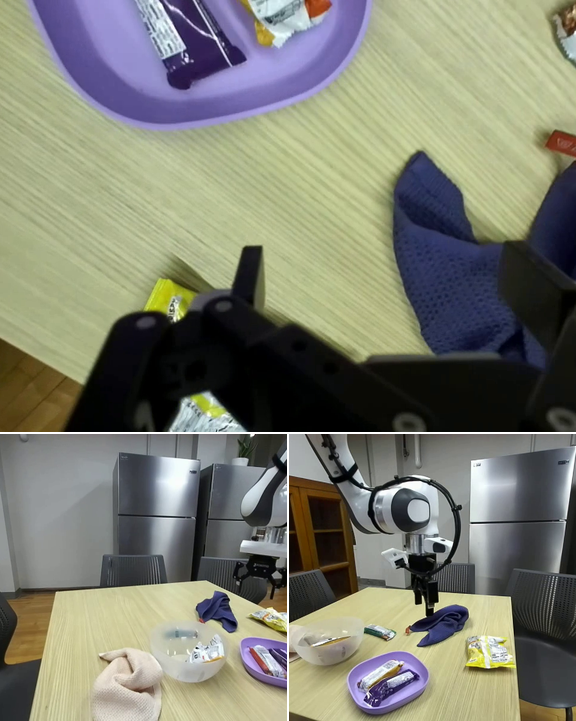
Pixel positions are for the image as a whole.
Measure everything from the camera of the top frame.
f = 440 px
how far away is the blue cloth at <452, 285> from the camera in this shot 30.0cm
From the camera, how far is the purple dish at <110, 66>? 27.2cm
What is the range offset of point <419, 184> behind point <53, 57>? 5.4cm
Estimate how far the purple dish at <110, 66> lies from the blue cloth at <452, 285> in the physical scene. 26.4cm
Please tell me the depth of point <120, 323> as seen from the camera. 10.7cm
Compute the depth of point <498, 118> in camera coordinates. 28.9cm
